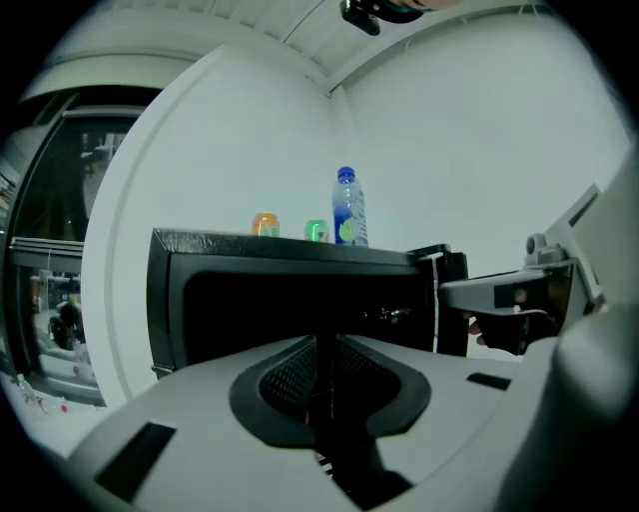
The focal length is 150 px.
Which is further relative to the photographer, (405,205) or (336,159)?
(336,159)

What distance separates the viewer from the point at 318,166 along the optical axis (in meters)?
0.758

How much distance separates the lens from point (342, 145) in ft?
2.850

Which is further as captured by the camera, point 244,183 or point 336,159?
point 336,159

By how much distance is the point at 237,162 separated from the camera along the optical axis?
1.565 feet

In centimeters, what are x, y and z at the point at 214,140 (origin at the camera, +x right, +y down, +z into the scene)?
(-41.9, -45.1, 41.7)

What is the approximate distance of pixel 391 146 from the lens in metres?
0.659

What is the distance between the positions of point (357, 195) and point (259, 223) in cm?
21.7

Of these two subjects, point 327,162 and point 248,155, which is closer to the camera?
point 248,155

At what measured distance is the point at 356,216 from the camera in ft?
0.902

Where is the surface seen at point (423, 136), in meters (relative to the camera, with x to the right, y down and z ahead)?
(0.496, -0.597, 0.539)

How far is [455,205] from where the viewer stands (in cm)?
46.7

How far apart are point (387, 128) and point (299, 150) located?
0.532 m

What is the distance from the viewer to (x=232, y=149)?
1.523 ft

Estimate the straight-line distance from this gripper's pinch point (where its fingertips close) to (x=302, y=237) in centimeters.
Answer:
55.0

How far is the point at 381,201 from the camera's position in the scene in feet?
2.283

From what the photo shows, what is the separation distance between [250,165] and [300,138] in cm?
38.1

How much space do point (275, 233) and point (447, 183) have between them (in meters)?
0.696

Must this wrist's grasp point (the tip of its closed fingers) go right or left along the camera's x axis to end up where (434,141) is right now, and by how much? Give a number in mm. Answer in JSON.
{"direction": "right", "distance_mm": 518}

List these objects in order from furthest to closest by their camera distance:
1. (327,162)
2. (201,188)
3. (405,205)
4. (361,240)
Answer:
(327,162) > (405,205) > (201,188) > (361,240)

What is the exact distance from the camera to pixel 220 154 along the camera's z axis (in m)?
0.434

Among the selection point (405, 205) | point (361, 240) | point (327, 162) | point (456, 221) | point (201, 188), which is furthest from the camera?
point (327, 162)

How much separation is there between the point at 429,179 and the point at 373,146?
39.5 centimetres

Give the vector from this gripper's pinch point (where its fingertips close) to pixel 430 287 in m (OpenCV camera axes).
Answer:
(0.172, -0.003, 0.108)

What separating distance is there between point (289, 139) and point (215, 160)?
403mm

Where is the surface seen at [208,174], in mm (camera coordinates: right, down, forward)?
(-396, -287, 407)
